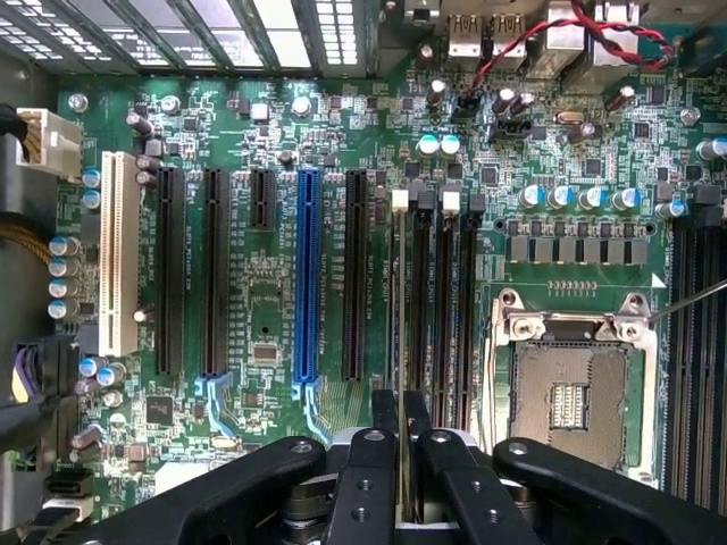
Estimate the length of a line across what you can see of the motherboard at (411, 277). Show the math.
Physical span ≈ 26.9 cm
Opposite edges: (72, 296), (671, 263)
Span in the image = √((671 - 72)² + (296 - 263)²) = 600 px
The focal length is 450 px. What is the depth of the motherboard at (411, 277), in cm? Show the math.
Distance from the camera = focal length × physical span / span in the image = 450 × 26.9 / 600 = 20.2 cm
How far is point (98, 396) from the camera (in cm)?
20.2
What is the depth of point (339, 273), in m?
0.20
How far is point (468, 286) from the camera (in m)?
0.20
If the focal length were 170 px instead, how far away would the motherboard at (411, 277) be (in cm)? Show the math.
Distance from the camera = focal length × physical span / span in the image = 170 × 26.9 / 600 = 7.6 cm
